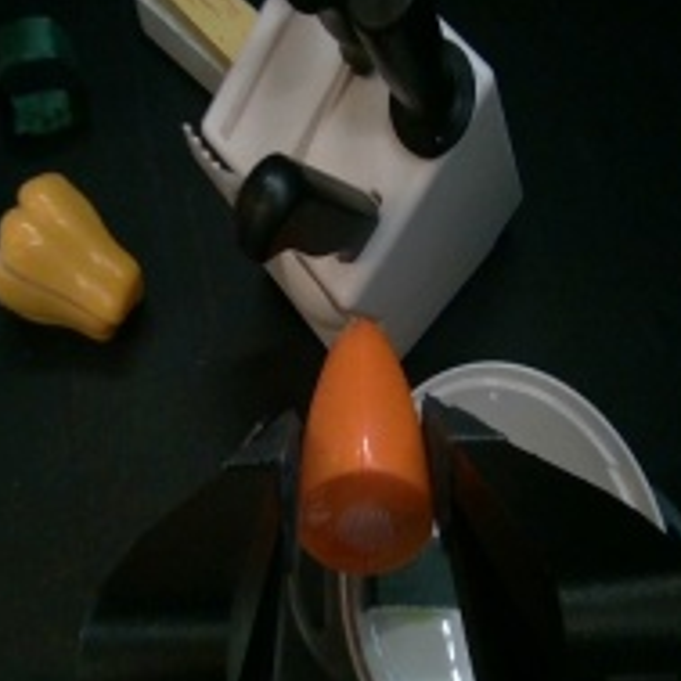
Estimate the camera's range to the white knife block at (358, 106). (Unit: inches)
5.2 inches
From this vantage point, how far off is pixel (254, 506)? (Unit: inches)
3.8 inches
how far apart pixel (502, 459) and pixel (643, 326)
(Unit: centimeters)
15.6 centimeters
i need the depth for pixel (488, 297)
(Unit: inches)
9.1 inches
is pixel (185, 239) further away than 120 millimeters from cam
yes
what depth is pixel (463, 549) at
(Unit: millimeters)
118 millimeters
